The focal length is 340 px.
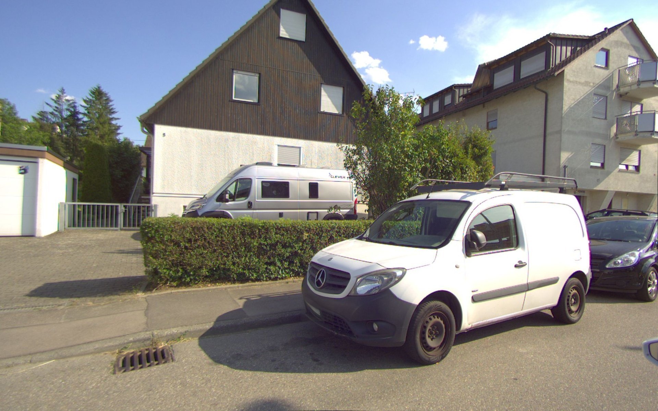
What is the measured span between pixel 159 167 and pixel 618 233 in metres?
14.1

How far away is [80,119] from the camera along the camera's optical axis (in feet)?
208

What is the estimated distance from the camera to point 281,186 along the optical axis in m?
11.8

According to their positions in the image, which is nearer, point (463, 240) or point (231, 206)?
point (463, 240)

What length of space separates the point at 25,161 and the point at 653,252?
50.0ft

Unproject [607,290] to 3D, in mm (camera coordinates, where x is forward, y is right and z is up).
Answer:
(6623, 5412, -1551)

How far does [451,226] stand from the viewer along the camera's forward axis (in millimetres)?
3495

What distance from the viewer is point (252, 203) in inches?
424

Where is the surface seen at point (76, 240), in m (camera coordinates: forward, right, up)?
(9.54, -7.22, -0.89)

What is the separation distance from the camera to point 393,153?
8192mm

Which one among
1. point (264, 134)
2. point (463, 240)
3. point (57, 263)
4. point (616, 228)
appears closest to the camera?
point (463, 240)

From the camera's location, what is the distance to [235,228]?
18.4 feet

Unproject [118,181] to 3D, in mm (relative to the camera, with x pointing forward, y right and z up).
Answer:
(19765, -12486, 1525)

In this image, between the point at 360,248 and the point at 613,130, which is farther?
the point at 613,130

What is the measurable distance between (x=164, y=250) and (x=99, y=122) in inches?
2997

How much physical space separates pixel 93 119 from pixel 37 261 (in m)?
71.7

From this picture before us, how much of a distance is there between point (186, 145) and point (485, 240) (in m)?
11.9

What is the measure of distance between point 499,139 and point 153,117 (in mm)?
20585

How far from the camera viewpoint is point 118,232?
11.7 m

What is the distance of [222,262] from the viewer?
559 centimetres

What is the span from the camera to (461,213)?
3677 millimetres

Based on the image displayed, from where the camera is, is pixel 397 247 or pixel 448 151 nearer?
pixel 397 247

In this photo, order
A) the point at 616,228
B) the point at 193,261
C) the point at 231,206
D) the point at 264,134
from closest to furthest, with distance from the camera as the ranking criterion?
the point at 193,261 < the point at 616,228 < the point at 231,206 < the point at 264,134
